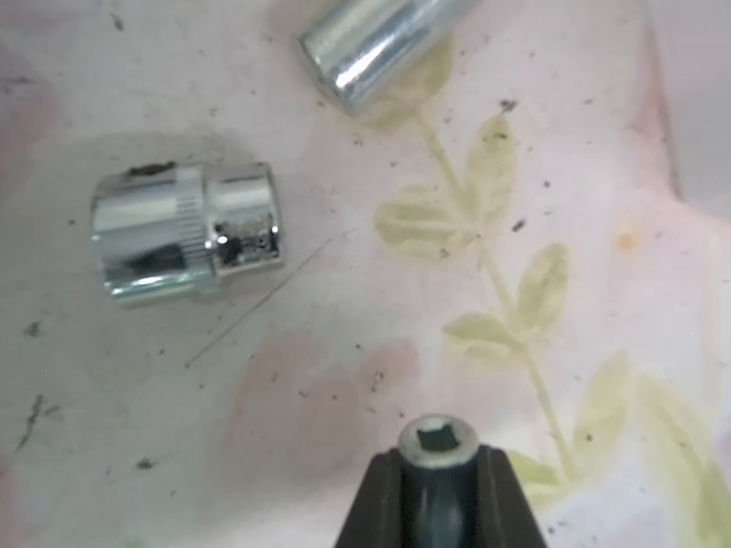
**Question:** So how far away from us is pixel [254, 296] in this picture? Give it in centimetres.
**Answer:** 11.8

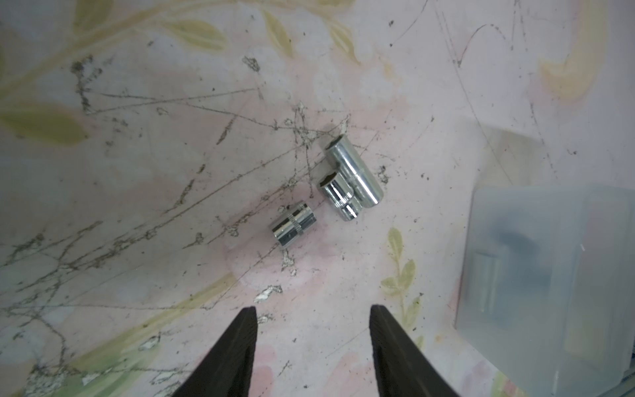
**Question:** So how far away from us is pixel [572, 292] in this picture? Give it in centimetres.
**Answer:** 13.5

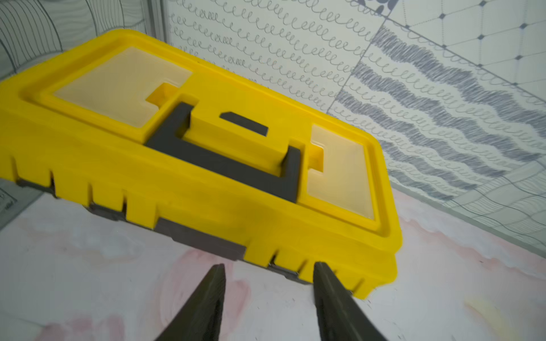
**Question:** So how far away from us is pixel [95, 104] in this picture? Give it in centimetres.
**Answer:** 14.8

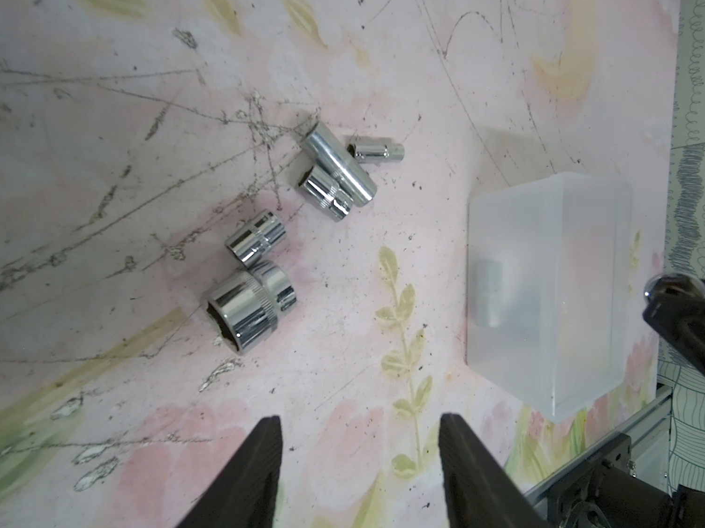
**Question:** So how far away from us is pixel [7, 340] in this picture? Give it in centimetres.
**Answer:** 12.0

